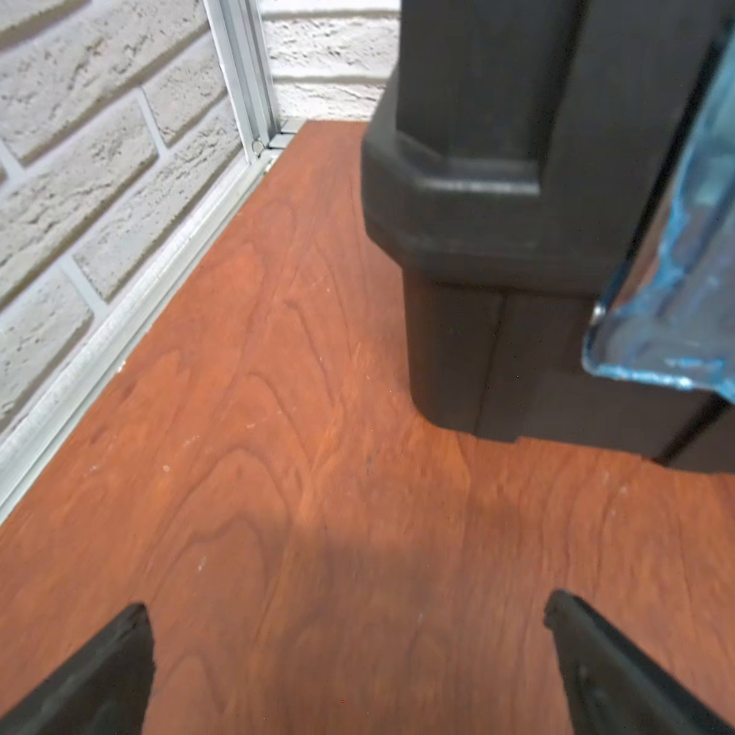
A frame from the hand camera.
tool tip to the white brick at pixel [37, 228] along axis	200 millimeters
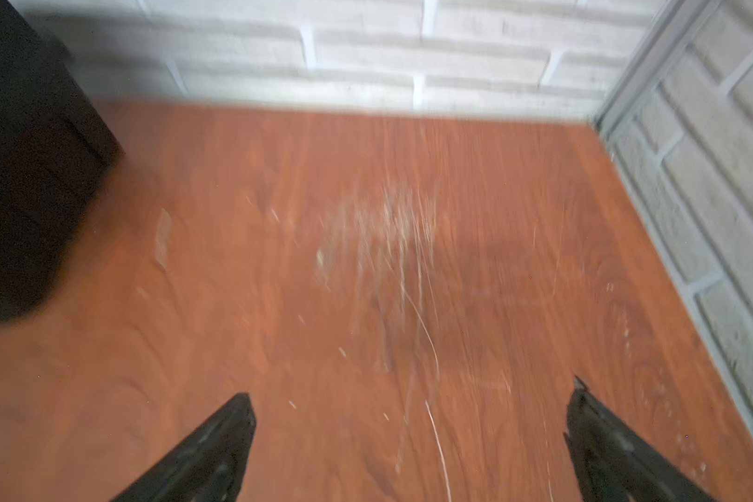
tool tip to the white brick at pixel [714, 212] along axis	230 millimeters
